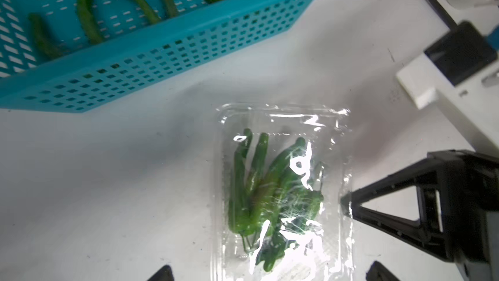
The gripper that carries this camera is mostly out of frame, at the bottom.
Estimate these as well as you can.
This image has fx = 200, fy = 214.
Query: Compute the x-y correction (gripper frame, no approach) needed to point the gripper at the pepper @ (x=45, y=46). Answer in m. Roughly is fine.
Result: left by 0.23 m, up by 0.10 m
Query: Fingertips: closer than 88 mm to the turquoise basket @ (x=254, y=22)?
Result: no
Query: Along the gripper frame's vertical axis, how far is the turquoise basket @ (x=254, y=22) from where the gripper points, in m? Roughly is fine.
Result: up by 0.12 m
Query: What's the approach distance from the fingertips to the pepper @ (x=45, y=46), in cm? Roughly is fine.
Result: about 17 cm
